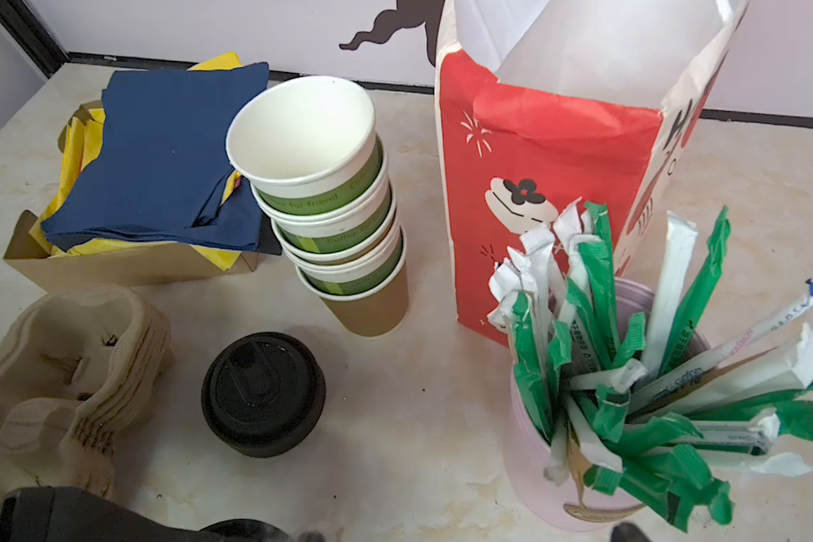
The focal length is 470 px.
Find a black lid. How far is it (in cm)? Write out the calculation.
Location: (262, 398)
Opposite edges: (219, 355), (308, 431)
Size in the image = sqrt((308 - 219)**2 + (431 - 355)**2) = 117 px
Physical size ~ 8.9 cm
Depth = focal length * physical size / size in the image = 470 * 8.9 / 117 = 35.8 cm
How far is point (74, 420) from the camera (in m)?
0.323
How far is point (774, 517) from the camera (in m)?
0.337
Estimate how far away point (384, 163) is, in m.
0.302
